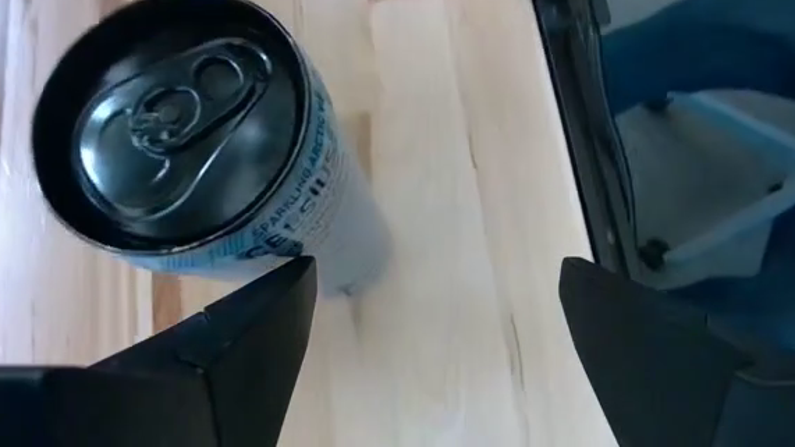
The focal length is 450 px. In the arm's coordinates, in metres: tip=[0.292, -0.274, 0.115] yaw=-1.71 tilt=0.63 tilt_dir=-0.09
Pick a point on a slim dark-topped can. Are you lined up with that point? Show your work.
Slim dark-topped can: at (199, 174)
Going straight down, the gripper lands at: (433, 306)
Gap right in the picture ≈ -0.048 m
Gap up in the picture ≈ 0.018 m
Picture right, in the arm's axes = (cos(yaw), sin(yaw)) = (cos(-1.71), sin(-1.71)) = (-0.139, -0.990)
Picture up, in the arm's axes = (-sin(yaw), cos(yaw)) = (0.990, -0.139)
Move = gap right × picture right + gap up × picture up = -0.048 × (-0.139, -0.990) + 0.018 × (0.990, -0.139) = (0.024, 0.045) m
Goal = tip + move = (0.292, -0.274) + (0.024, 0.045) = (0.316, -0.229) m
Distance to move = √(0.024² + 0.045²) = 0.051 m
Lined up (within 0.02 m)? 0.051 ≥ 0.02, so no
